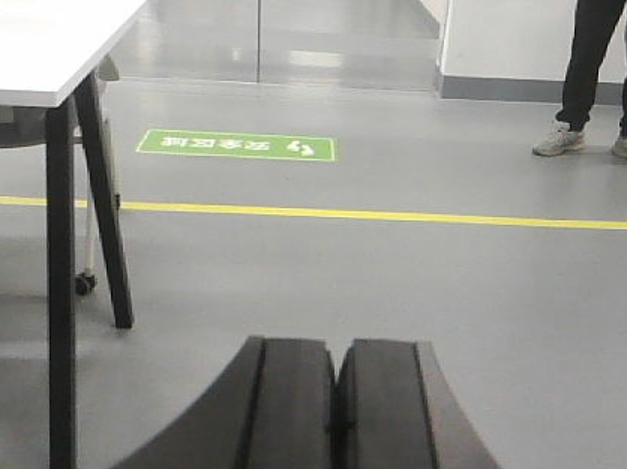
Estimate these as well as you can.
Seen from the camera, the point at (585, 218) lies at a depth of 2.4 m.
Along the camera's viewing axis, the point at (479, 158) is 2.9 m out.
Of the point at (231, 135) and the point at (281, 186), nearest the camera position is the point at (281, 186).
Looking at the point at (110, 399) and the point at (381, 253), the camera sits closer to the point at (110, 399).
